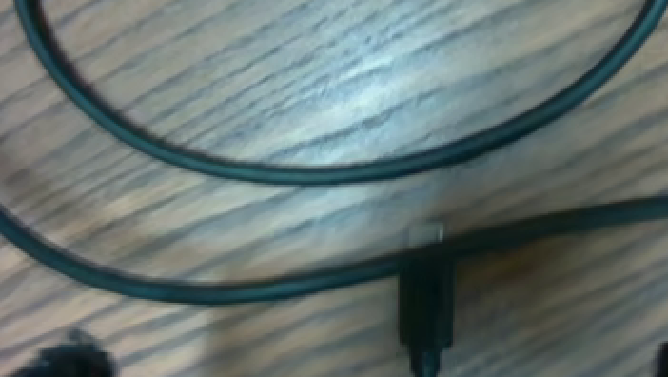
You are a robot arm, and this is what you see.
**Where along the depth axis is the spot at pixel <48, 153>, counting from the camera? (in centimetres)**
Approximately 15.5 centimetres.

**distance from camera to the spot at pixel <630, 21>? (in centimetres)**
Approximately 13.2 centimetres.

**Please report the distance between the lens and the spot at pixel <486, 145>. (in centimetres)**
Approximately 13.6 centimetres.

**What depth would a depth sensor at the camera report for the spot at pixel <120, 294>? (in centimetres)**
Approximately 15.3 centimetres.

